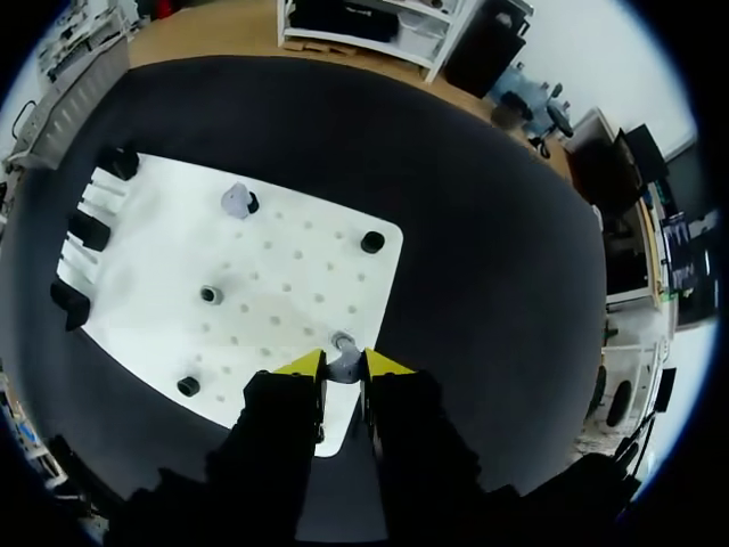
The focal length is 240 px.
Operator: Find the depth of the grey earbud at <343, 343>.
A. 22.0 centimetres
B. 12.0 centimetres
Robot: B
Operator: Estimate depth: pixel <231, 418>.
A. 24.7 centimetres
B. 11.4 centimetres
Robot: B
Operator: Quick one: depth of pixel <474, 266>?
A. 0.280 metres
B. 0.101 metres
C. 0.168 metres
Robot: C
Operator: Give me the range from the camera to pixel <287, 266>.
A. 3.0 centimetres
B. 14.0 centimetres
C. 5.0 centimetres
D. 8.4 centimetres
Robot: B
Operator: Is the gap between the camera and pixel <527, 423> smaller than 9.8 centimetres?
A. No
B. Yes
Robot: A
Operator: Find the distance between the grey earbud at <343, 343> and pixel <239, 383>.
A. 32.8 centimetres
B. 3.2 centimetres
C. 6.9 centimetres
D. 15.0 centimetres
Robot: C
